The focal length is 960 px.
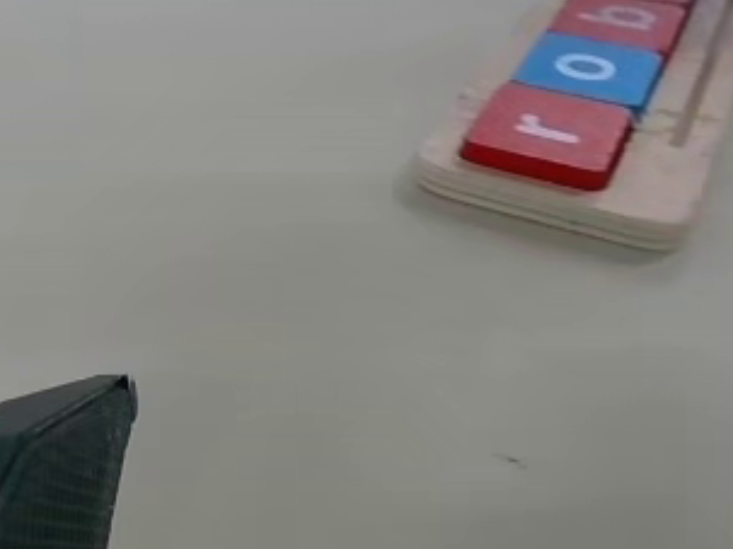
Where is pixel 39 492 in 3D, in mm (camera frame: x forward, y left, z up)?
(75, 26, -17)

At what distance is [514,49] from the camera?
0.848 ft

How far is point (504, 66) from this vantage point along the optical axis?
0.251m

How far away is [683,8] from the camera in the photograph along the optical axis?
0.266 metres

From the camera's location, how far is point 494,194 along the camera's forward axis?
0.218 metres

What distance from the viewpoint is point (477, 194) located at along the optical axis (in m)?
0.221

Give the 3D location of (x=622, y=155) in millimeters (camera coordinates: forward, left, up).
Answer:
(218, -58, 27)

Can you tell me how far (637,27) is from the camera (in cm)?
25.6

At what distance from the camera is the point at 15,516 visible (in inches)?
2.75

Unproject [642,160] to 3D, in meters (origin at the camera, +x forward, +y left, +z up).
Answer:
(0.217, -0.062, 0.025)

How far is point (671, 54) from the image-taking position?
253mm

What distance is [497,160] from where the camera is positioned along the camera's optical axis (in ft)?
0.700
